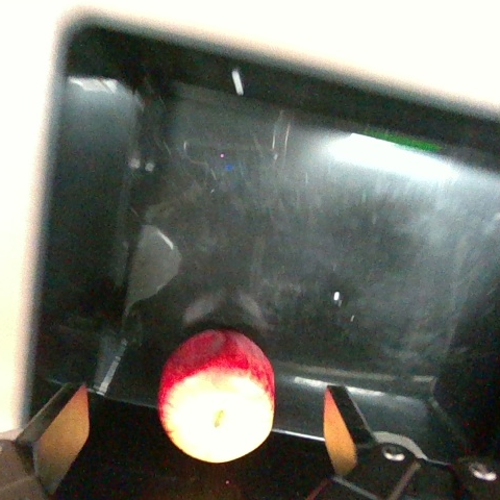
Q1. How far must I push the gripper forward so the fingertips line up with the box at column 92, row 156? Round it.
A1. roughly 4 cm

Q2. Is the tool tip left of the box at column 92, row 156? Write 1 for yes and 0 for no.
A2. 0

